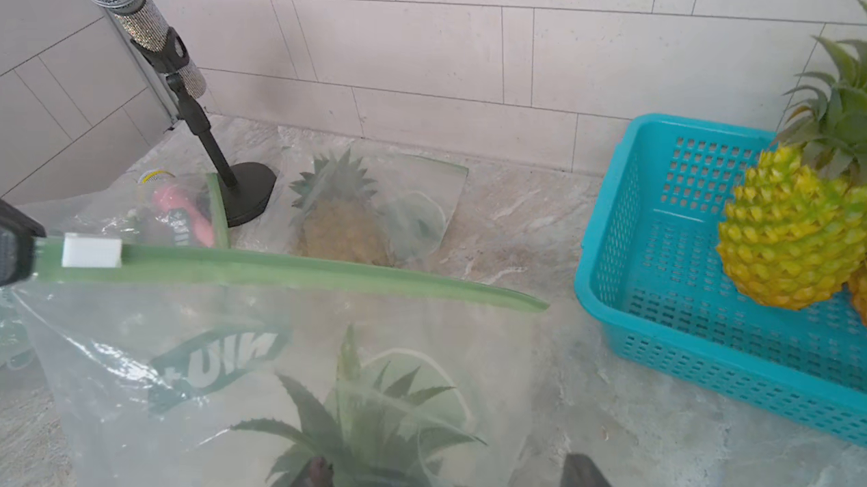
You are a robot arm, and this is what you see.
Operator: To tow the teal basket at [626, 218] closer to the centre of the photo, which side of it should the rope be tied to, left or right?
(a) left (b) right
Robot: a
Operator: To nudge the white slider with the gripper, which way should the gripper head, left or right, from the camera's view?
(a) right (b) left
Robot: b
